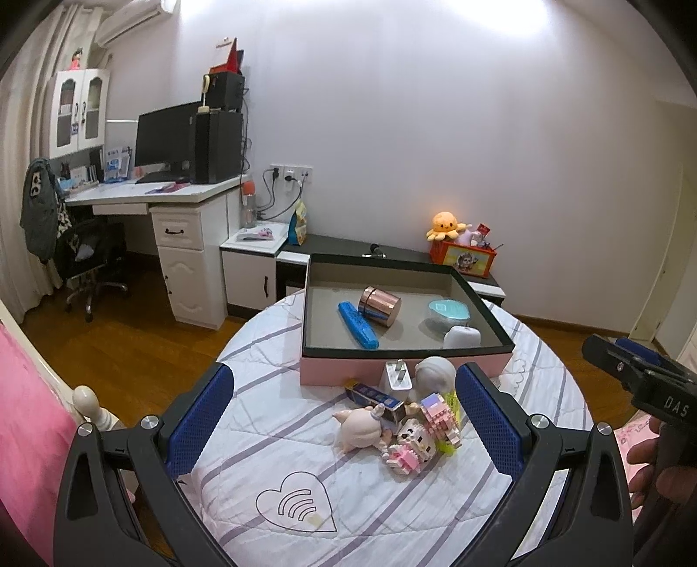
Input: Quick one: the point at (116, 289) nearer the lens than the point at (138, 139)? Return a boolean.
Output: false
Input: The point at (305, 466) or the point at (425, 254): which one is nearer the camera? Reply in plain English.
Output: Of the two, the point at (305, 466) and the point at (425, 254), the one nearest the camera is the point at (305, 466).
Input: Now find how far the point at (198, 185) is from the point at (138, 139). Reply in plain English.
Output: The point at (198, 185) lies at a distance from the point at (138, 139) of about 75.1 cm.
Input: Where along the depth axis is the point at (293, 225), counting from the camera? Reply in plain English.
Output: From where the picture was taken, the point at (293, 225) is about 132.9 cm away.
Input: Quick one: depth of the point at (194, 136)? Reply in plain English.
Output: The photo places the point at (194, 136) at a depth of 97.8 cm.
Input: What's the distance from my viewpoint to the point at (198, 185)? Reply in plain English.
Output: The photo places the point at (198, 185) at a depth of 108.5 cm.
